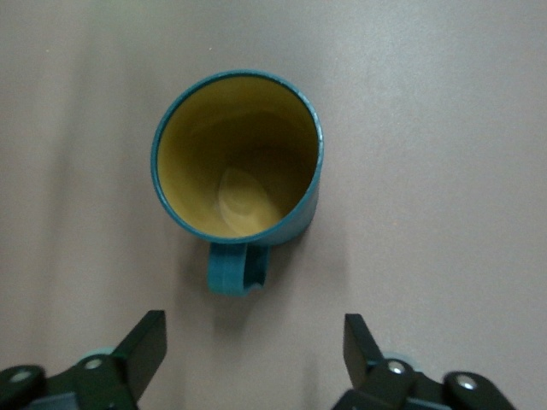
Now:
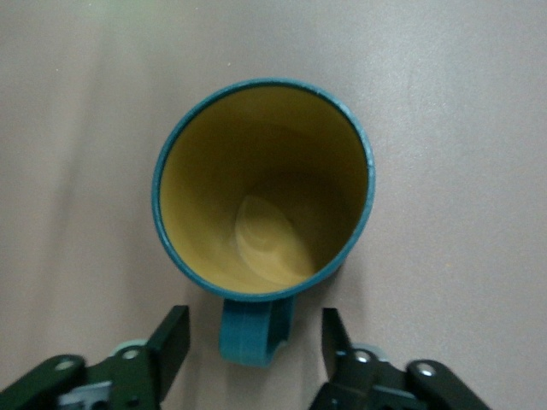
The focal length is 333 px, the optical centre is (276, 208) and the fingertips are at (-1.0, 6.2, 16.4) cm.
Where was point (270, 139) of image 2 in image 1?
[246, 119]
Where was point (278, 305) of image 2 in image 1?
[254, 257]
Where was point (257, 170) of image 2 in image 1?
[236, 145]
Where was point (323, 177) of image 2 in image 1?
[293, 150]
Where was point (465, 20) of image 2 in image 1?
[418, 11]
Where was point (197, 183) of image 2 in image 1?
[185, 156]
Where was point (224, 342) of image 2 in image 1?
[211, 277]
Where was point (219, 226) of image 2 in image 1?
[204, 194]
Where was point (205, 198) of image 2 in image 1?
[193, 170]
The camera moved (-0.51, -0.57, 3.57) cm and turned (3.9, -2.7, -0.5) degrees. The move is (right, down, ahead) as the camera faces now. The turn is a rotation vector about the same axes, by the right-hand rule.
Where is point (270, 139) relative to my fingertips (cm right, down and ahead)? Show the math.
Match in image 1: (246, 119)
Lens distortion: small
Corrected for the turn = (246, 119) rotated by (-3.9, 2.7, 0.5) degrees = (263, 143)
Shift in x = 263 − 270 = -7 px, too small to triangulate
Depth ≈ 17.0 cm
Right of the camera = (x − centre x) × depth ÷ focal length = (270 − 276) × 17.0 ÷ 333 = -0.3 cm
Down from the camera = (y − centre y) × depth ÷ focal length = (139 − 208) × 17.0 ÷ 333 = -3.5 cm
From the fingertips = (right, down, depth) − fingertips = (-0.3, -3.5, 17.0) − (-1.0, 6.2, 16.4) = (0.7, -9.7, 0.6) cm
Between the fingers? no
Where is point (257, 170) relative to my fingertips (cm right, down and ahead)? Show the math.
Match in image 1: (236, 145)
Lens distortion: small
Corrected for the turn = (236, 145) rotated by (-3.9, 2.7, 0.5) degrees = (253, 168)
Shift in x = 253 − 257 = -4 px, too small to triangulate
Depth ≈ 20.0 cm
Right of the camera = (x − centre x) × depth ÷ focal length = (257 − 276) × 20.0 ÷ 333 = -1.1 cm
Down from the camera = (y − centre y) × depth ÷ focal length = (170 − 208) × 20.0 ÷ 333 = -2.3 cm
From the fingertips = (right, down, depth) − fingertips = (-1.1, -2.3, 20.0) − (-1.0, 6.2, 16.4) = (-0.1, -8.5, 3.6) cm
Between the fingers? no
